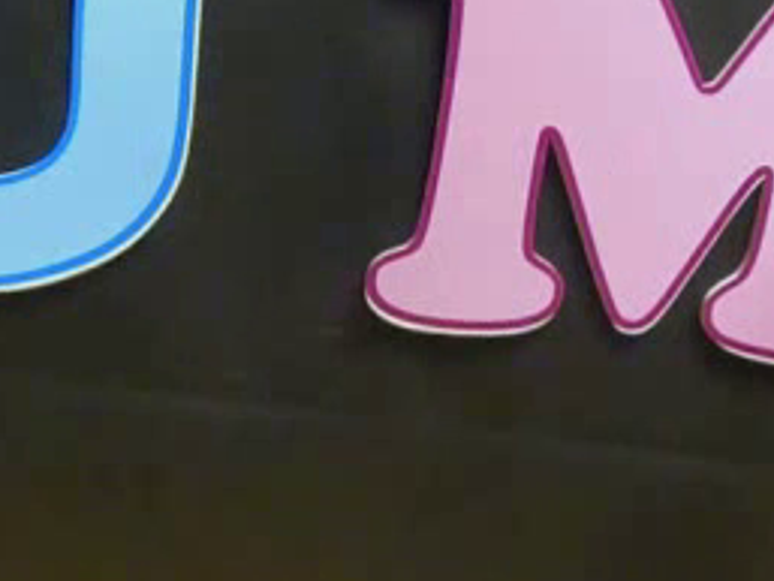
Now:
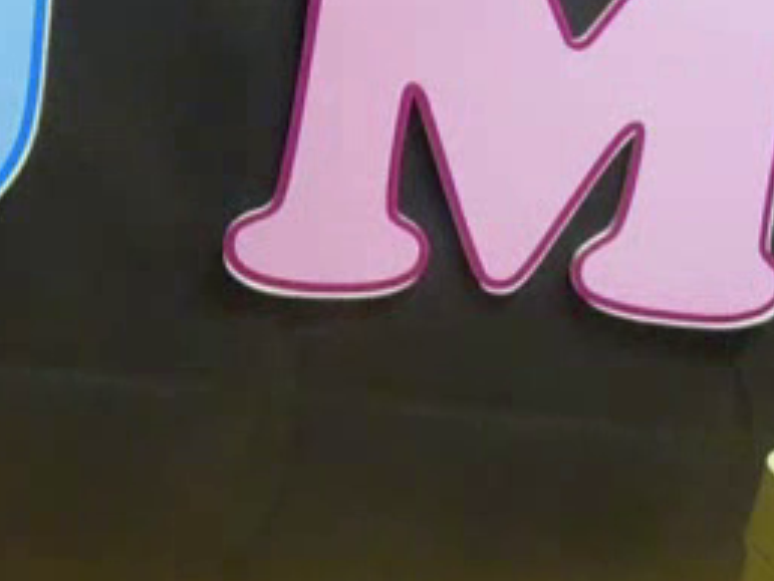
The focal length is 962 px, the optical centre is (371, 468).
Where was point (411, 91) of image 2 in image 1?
[547, 135]
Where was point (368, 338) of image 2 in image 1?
[505, 375]
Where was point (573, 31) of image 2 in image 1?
[704, 76]
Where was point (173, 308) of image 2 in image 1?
[315, 340]
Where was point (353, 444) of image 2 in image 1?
[487, 477]
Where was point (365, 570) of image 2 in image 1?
out of view
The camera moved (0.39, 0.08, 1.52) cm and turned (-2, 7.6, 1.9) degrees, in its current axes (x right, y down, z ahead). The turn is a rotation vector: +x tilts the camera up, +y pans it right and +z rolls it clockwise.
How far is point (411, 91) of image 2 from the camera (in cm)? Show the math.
Match in image 1: (547, 135)
Lens distortion: too large to triangulate
Depth by eye ≈ 47.5 cm
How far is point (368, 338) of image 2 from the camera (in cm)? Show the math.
Match in image 1: (505, 375)
Lens distortion: too large to triangulate
Depth by eye ≈ 55.0 cm
